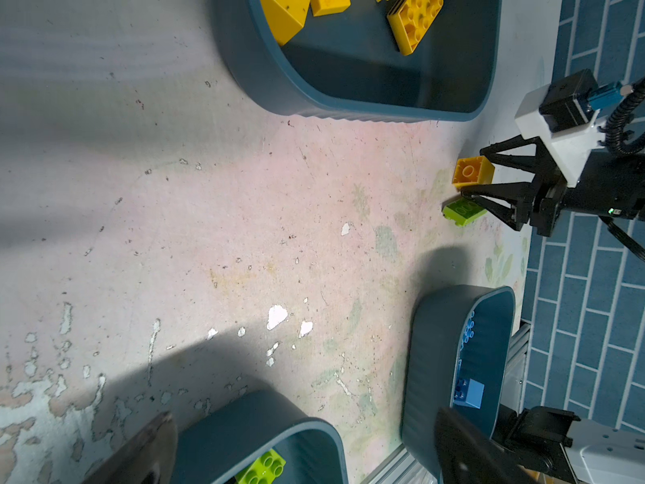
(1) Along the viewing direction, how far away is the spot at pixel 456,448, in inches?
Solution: Estimated at 3.0 inches.
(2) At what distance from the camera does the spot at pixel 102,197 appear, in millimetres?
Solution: Somewhere near 144 millimetres.
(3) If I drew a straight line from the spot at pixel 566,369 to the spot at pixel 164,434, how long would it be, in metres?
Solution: Around 0.913 metres, point to point.
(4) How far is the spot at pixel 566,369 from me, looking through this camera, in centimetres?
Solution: About 68.2 centimetres from the camera.
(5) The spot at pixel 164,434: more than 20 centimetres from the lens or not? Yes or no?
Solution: no
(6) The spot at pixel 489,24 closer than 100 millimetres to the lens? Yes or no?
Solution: no
